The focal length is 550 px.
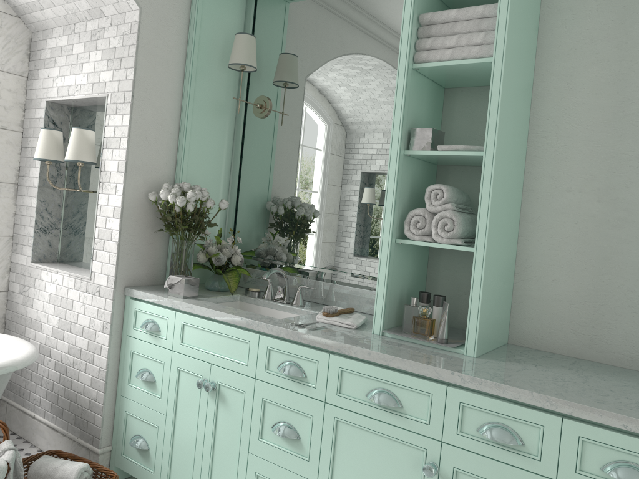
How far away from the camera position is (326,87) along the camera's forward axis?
335cm

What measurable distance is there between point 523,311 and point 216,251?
177cm

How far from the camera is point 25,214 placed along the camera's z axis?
378 cm

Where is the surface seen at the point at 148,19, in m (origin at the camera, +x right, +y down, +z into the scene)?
(-0.99, -1.14, 3.20)

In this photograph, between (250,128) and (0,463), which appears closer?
(0,463)

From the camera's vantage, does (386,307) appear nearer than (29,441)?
Yes

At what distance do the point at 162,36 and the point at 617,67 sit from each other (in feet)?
8.02

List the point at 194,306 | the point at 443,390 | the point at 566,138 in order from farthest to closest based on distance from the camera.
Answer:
the point at 194,306, the point at 566,138, the point at 443,390

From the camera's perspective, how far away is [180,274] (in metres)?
3.20

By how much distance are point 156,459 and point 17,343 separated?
3.51 ft

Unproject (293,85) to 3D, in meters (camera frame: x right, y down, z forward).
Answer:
(-0.16, -0.83, 3.50)

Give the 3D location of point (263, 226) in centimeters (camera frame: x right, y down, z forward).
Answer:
(-36, 7, 358)

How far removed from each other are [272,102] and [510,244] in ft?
5.90

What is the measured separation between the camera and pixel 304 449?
2.44 meters

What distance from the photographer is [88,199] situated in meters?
3.67

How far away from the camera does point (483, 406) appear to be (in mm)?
1986

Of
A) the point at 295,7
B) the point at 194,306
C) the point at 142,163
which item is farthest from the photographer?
the point at 295,7

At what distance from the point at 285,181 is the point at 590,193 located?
1.76 m

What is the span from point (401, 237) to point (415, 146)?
17.2 inches

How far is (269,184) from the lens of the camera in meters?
3.57

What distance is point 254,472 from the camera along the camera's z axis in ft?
8.50

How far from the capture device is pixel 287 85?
352 cm

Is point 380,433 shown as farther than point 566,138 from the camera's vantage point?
No
